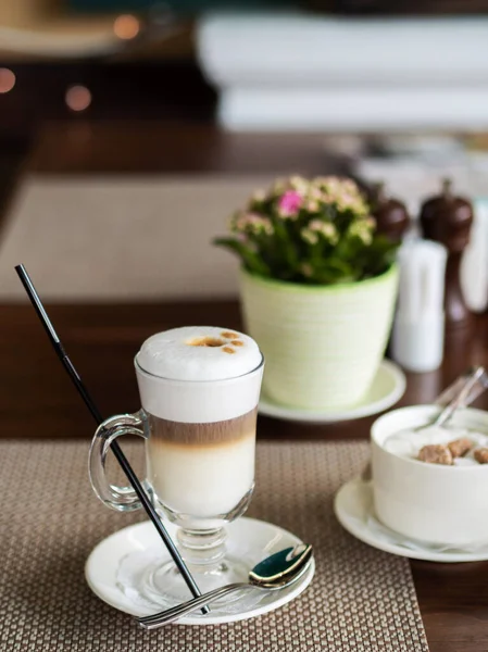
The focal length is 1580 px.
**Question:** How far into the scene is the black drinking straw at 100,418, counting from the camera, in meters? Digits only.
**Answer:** 0.928

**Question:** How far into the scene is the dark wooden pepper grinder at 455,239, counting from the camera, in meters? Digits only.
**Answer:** 1.414

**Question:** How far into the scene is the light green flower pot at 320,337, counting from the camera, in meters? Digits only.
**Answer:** 1.232

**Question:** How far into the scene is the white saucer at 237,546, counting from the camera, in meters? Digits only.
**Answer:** 0.998

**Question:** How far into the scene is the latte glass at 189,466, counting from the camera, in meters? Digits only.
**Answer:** 0.939

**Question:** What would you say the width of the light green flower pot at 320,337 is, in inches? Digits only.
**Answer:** 4.2

